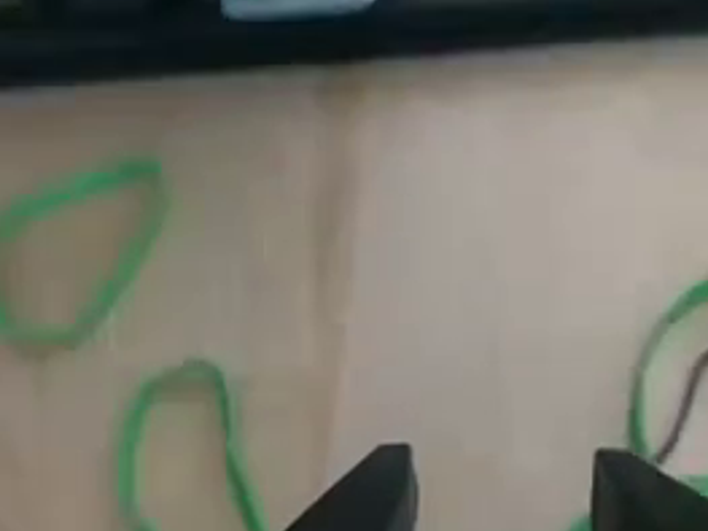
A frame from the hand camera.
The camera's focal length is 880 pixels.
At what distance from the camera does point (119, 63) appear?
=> About 29.5 centimetres from the camera.
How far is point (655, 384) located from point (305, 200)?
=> 11.1 centimetres or so.
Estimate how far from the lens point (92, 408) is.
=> Maybe 22.1 centimetres.
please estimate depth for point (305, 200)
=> It's roughly 25.8 centimetres from the lens.
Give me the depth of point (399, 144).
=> 26.9 centimetres or so.
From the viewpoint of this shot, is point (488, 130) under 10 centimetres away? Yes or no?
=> no
